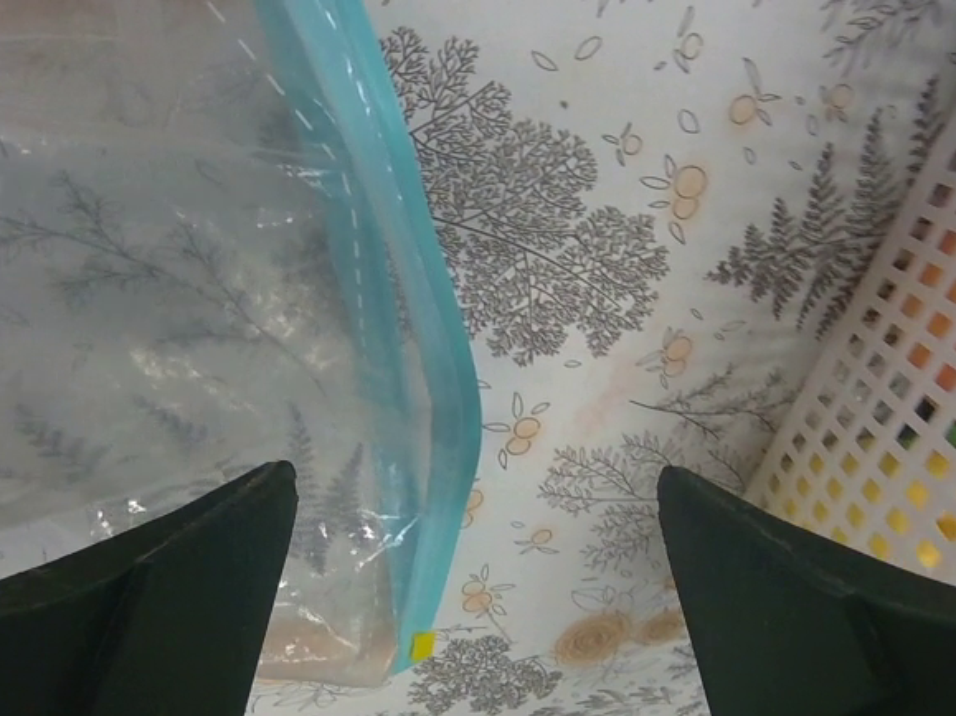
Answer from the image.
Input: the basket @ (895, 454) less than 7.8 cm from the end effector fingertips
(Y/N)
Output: N.
